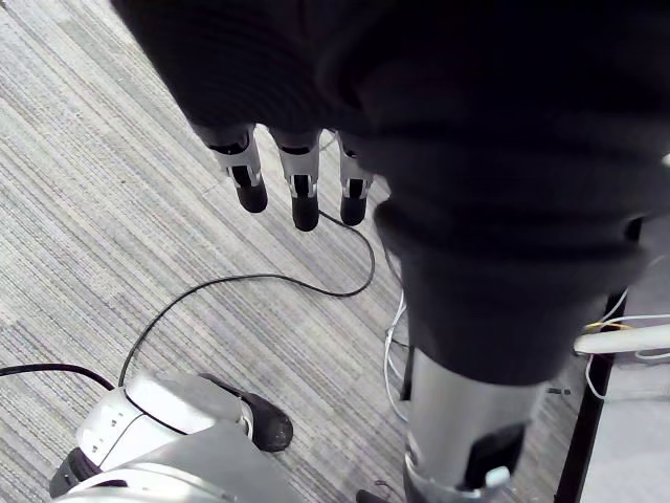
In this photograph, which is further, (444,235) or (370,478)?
(370,478)

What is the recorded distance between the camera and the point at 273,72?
0.07 m

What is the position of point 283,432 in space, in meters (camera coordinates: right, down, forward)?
(-0.098, 0.269, 0.505)

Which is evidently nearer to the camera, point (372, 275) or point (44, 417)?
point (44, 417)

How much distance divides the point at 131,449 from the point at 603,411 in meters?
0.99

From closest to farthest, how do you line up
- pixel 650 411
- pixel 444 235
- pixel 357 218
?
pixel 444 235, pixel 357 218, pixel 650 411

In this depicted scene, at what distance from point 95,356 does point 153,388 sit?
0.976 ft

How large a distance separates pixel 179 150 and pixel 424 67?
2.158 feet

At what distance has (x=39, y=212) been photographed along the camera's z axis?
482mm

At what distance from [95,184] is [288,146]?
1.840 ft

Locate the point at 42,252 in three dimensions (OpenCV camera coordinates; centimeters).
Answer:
(-44.8, -1.6, 46.9)

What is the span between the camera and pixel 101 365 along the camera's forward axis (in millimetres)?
459

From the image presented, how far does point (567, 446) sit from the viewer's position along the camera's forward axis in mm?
763

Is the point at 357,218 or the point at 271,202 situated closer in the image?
the point at 357,218

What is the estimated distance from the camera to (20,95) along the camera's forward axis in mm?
516

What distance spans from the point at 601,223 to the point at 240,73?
0.243ft

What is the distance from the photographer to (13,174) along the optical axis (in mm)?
482

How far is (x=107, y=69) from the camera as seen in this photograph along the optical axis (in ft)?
1.92

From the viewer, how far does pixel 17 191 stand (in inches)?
18.83

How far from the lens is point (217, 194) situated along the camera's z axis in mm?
594

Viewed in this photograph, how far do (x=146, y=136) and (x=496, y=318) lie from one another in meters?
0.69

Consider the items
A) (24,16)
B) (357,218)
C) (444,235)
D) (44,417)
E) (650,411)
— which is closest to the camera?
(444,235)

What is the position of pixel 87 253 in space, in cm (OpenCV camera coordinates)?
(-39.7, -1.5, 49.0)
